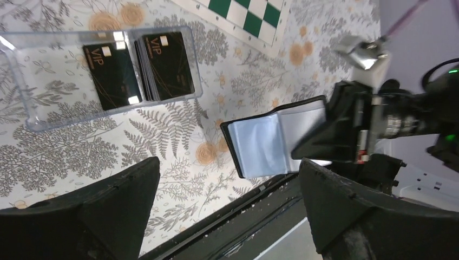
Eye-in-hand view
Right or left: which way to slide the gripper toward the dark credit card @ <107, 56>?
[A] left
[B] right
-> A
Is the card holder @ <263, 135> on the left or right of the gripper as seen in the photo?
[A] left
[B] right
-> B
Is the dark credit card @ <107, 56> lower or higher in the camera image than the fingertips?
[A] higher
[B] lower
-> A
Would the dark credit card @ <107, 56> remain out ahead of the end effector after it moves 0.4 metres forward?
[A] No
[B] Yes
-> A
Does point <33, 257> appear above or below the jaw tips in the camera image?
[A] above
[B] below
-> B
